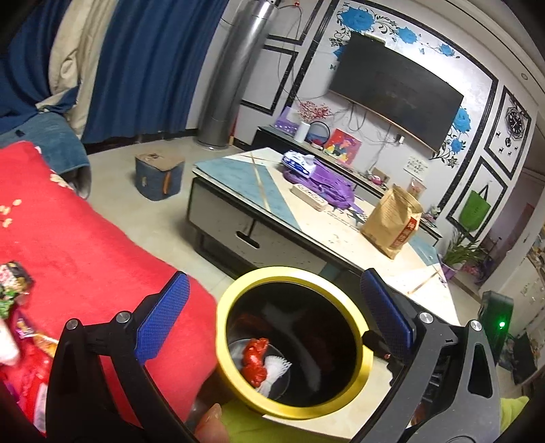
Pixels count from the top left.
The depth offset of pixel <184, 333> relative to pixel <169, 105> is -150 cm.
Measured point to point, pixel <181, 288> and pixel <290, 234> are 58 cm apart.
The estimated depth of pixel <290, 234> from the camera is 67 cm.
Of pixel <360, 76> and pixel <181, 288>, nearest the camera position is pixel <181, 288>.
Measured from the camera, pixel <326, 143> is 189 cm away.
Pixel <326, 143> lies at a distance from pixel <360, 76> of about 78 cm.
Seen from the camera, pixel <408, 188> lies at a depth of 173 cm.
